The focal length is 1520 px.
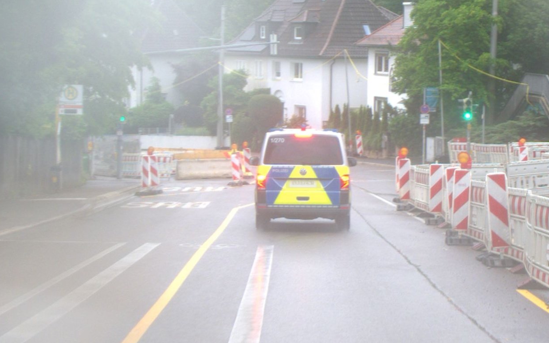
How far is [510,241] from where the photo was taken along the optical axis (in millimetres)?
21236

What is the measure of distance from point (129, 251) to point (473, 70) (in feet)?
169

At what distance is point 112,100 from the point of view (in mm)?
52579

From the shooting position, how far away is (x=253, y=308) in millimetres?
15315

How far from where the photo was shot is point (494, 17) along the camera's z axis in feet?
235

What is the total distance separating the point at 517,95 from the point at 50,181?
39874mm

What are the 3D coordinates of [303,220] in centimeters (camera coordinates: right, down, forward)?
(54, 90, 2838)

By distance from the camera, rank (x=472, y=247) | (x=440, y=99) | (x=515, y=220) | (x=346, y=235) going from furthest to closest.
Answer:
(x=440, y=99)
(x=346, y=235)
(x=472, y=247)
(x=515, y=220)

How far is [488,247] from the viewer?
2483 centimetres

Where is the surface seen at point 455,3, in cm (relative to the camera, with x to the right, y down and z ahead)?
(865, -799, 7290)

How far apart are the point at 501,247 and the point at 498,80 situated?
53350mm

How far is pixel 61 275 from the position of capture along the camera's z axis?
60.3ft

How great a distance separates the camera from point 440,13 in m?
73.9

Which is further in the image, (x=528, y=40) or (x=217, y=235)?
(x=528, y=40)

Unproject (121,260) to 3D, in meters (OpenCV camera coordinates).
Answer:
(-2.12, 1.22, 20.96)

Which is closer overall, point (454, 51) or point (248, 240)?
point (248, 240)

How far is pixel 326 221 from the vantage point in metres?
28.4

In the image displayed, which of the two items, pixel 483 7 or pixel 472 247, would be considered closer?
pixel 472 247

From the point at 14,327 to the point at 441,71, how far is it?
60.4 meters

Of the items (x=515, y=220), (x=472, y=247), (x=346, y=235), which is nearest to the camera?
(x=515, y=220)

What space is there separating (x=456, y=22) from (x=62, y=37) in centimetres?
4126

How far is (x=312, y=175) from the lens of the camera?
2840 centimetres

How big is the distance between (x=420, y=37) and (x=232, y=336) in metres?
61.7
